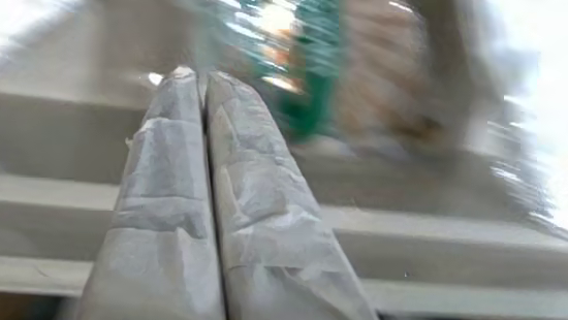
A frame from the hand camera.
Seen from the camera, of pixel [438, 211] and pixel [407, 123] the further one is pixel [407, 123].
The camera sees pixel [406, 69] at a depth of 51.8 cm.
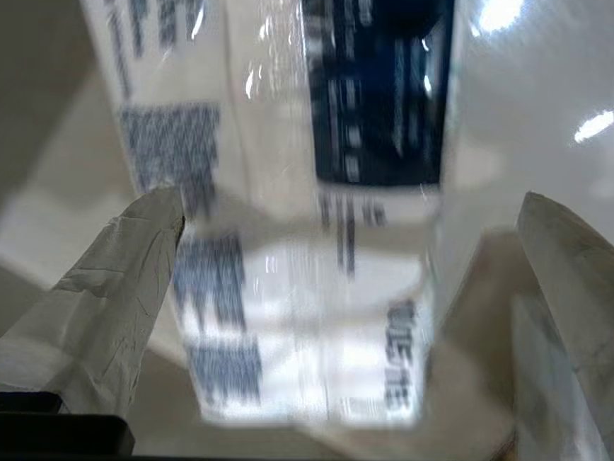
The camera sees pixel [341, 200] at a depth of 14.2 cm.
